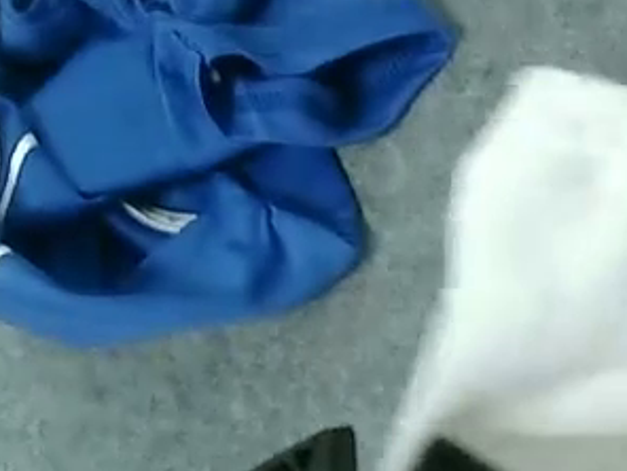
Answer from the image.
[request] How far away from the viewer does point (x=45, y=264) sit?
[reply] Depth: 0.302 meters.
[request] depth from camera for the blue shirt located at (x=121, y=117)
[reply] Roughly 0.301 meters.
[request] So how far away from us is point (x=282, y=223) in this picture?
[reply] 0.279 meters, roughly.
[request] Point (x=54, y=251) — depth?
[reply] It's roughly 0.303 meters from the lens.
